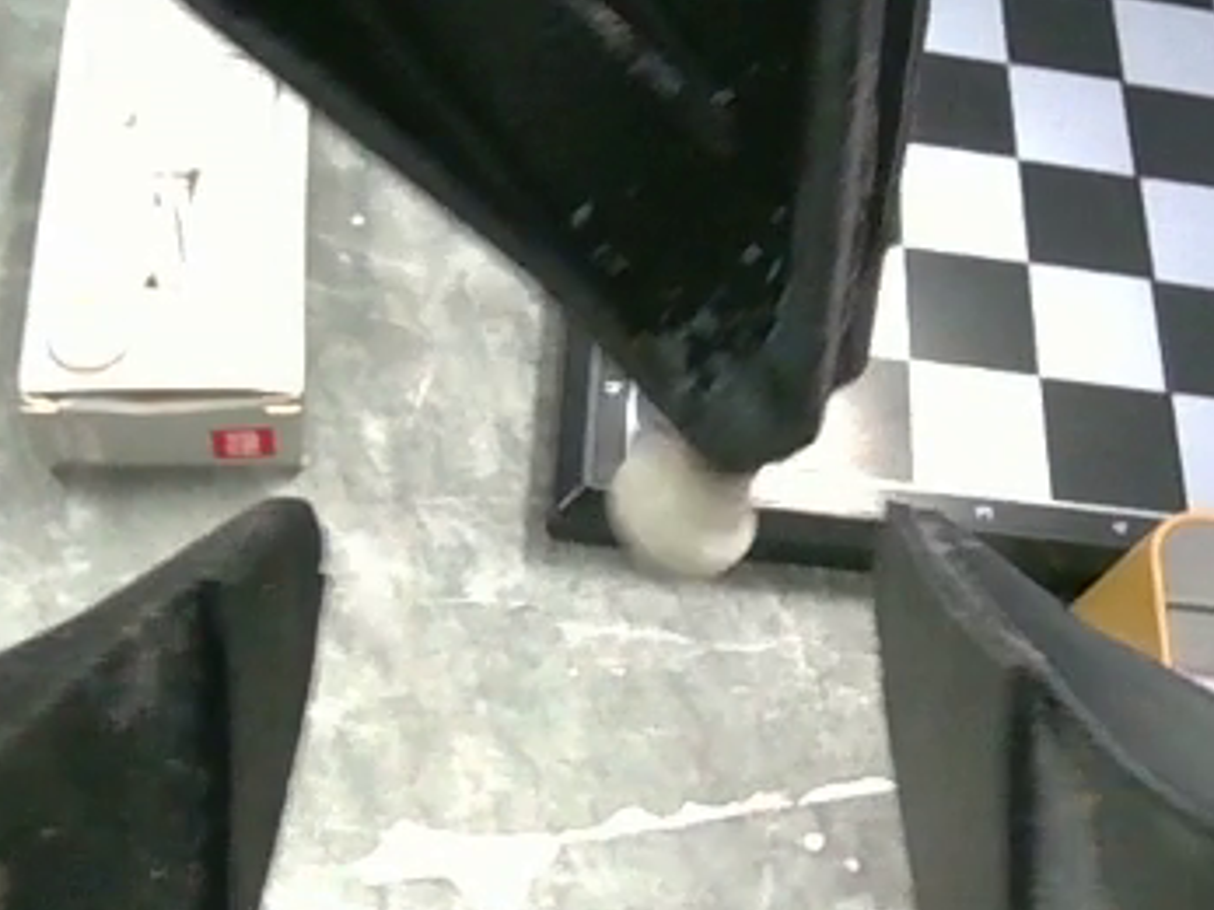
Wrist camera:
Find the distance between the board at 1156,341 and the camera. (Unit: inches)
14.3 inches.

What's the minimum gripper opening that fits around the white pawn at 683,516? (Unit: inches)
0.6 inches.

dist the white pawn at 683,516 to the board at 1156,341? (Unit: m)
0.246 meters.

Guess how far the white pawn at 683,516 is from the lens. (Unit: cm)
14.8 centimeters.

